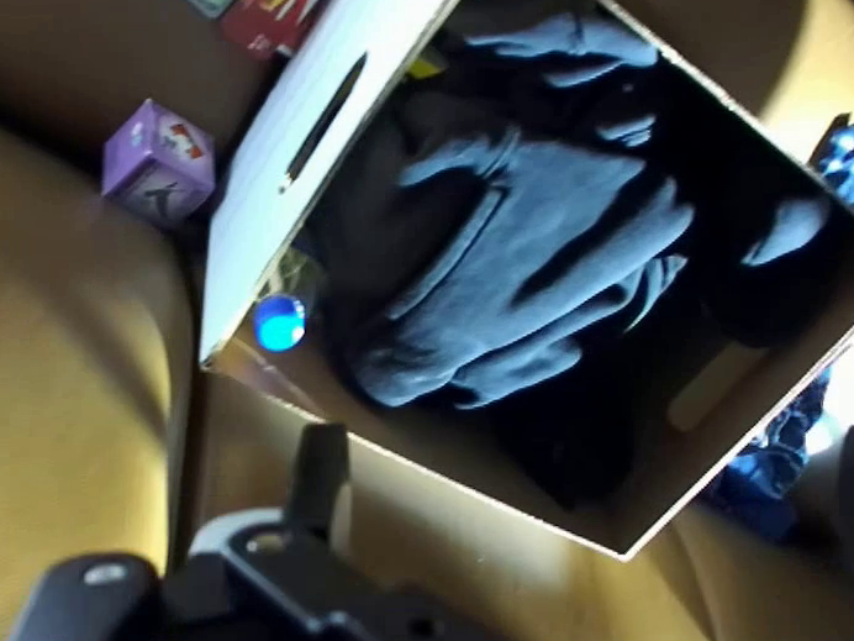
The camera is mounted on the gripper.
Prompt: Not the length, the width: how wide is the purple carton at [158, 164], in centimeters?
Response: Something like 8.9 centimeters.

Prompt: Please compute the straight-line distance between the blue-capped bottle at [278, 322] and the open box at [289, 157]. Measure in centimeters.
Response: ~11.0 centimeters

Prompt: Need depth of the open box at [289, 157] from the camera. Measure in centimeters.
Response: I'd estimate 60.0 centimeters.

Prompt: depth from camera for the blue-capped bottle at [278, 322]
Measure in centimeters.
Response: I'd estimate 59.7 centimeters.

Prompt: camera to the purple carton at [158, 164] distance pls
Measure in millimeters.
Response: Looks like 686 millimeters.

